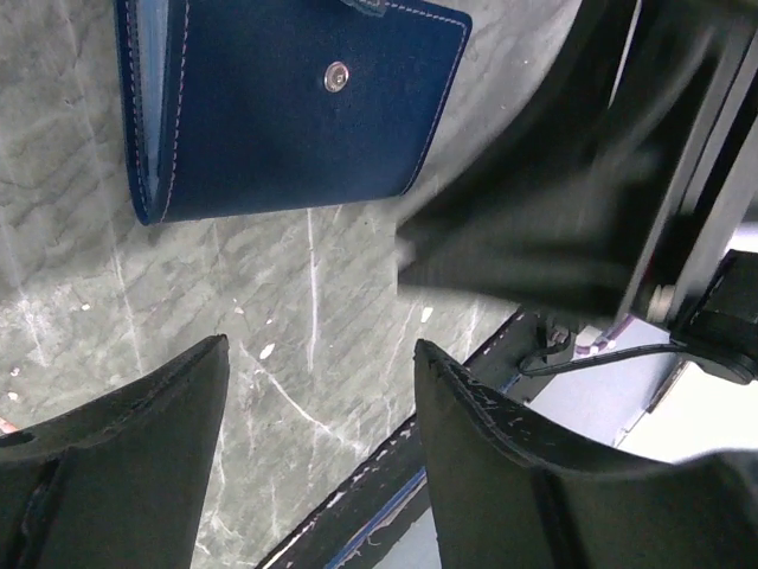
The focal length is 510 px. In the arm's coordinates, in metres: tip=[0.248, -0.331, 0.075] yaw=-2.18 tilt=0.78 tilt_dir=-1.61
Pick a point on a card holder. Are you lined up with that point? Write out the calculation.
Card holder: pixel (284, 91)
Spot straight below the gripper: (217, 270)
Offset right in the picture ≈ 0.014 m
Offset up in the picture ≈ 0.066 m
Picture right, in the arm's axes = (cos(yaw), sin(yaw)) = (cos(-2.18), sin(-2.18)) = (-0.572, -0.820)
Picture up, in the arm's axes = (-sin(yaw), cos(yaw)) = (0.820, -0.572)
Move = offset right × picture right + offset up × picture up = 0.014 × (-0.572, -0.820) + 0.066 × (0.820, -0.572) = (0.046, -0.049) m
New position = tip + move = (0.248, -0.331) + (0.046, -0.049) = (0.294, -0.380) m
Distance to move = √(0.046² + (-0.049)²) = 0.067 m
Lined up (within 0.02 m)? 0.067 ≥ 0.02, so no
